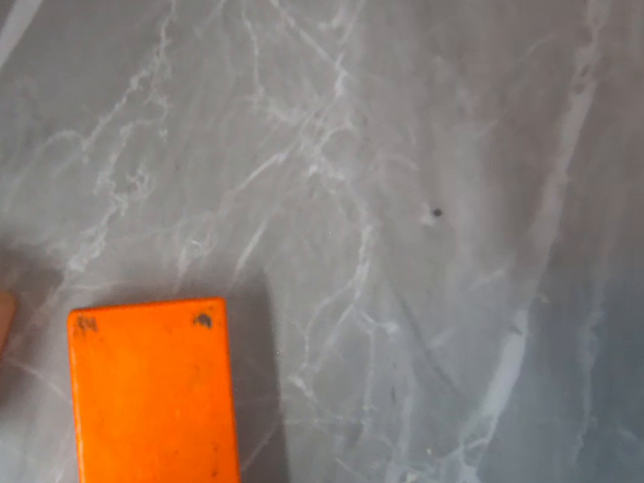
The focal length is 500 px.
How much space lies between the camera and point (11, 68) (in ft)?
0.321

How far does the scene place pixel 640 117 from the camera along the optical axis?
140 mm

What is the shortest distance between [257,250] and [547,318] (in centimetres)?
6.9

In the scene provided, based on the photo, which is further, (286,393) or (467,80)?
(467,80)

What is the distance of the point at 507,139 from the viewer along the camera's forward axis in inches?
5.08

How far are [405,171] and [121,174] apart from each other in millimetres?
62

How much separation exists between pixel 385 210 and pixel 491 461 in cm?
5.8

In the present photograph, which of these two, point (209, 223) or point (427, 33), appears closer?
point (209, 223)

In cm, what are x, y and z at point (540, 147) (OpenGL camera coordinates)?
(4.8, 1.9, -13.1)

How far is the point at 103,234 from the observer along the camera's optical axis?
9.9cm

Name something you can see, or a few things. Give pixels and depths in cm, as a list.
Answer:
- orange block [160,455]: 8.5 cm

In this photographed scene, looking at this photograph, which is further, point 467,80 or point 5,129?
point 467,80

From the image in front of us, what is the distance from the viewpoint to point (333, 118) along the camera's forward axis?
11.7cm

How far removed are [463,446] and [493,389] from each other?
1.4 centimetres

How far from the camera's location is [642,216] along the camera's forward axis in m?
0.137

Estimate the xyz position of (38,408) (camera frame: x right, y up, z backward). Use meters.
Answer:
(-0.058, -0.031, -0.090)

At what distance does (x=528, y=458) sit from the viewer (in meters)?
0.120

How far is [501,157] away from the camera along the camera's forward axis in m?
0.128
